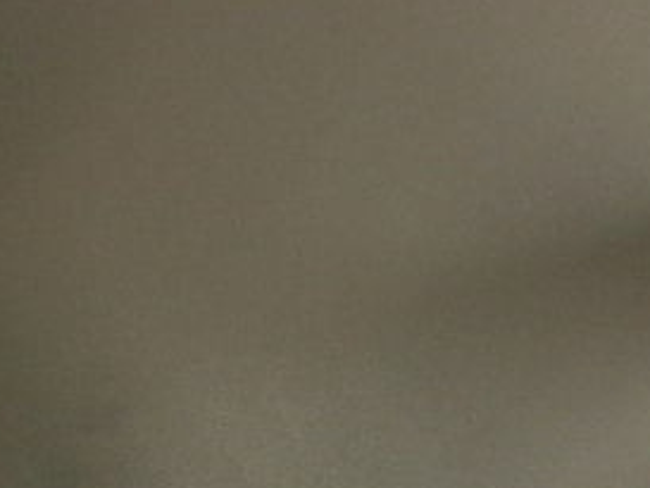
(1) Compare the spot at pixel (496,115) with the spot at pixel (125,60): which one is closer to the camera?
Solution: The spot at pixel (125,60).
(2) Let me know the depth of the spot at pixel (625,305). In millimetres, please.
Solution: 430 millimeters.
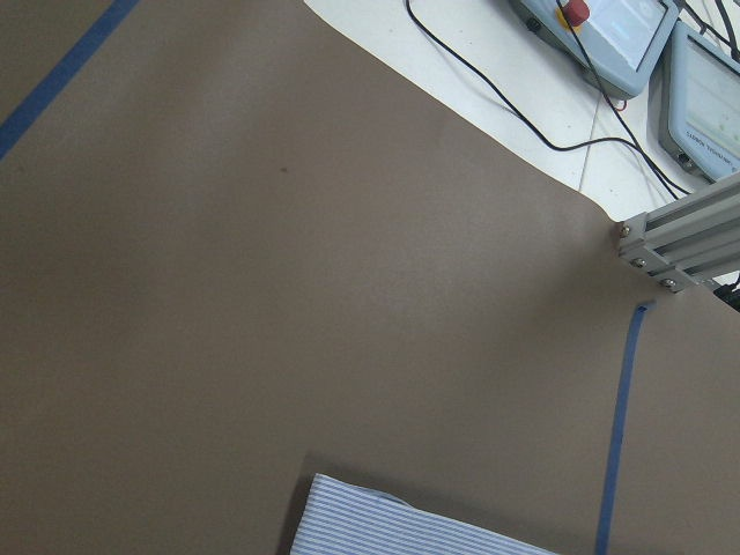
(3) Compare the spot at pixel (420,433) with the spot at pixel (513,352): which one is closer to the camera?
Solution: The spot at pixel (420,433).
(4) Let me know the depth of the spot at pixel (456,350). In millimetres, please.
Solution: 326 millimeters.
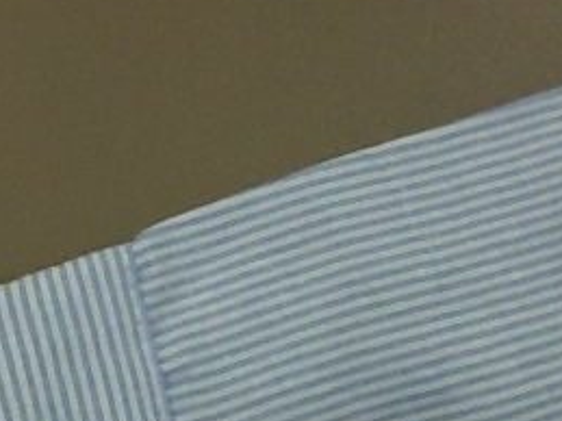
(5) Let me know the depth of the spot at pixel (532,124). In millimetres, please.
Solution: 201 millimeters.
